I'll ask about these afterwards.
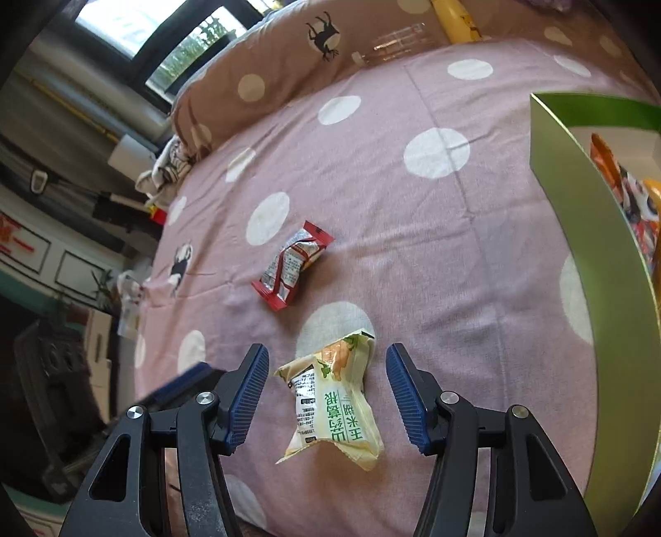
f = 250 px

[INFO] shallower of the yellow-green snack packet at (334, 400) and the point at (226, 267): The yellow-green snack packet at (334, 400)
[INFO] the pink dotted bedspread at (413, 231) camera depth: 18.3 cm
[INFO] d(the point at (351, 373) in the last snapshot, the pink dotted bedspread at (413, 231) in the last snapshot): 11.2 cm
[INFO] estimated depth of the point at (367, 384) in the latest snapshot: 15.9 cm
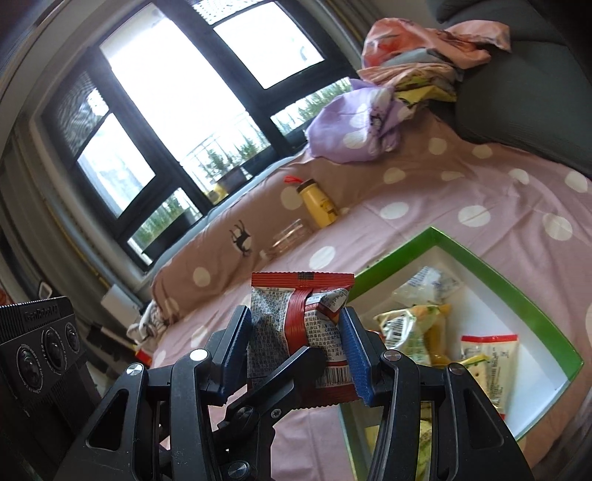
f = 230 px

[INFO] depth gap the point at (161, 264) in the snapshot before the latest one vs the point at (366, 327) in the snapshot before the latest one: 23.8 cm
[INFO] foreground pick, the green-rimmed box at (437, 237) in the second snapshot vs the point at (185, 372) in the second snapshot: The point at (185, 372) in the second snapshot
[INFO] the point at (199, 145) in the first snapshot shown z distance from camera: 53.0 cm
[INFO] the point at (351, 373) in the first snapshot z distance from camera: 14.8 cm
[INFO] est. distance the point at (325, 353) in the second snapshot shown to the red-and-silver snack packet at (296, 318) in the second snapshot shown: 2.3 cm
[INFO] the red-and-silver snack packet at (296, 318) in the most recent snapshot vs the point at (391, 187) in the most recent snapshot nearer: The red-and-silver snack packet at (296, 318) in the most recent snapshot
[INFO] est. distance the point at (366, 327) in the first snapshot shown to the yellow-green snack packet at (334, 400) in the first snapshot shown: 6.1 cm
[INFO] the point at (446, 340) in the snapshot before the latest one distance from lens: 14.3 cm
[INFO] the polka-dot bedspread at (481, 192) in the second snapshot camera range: 33.9 cm
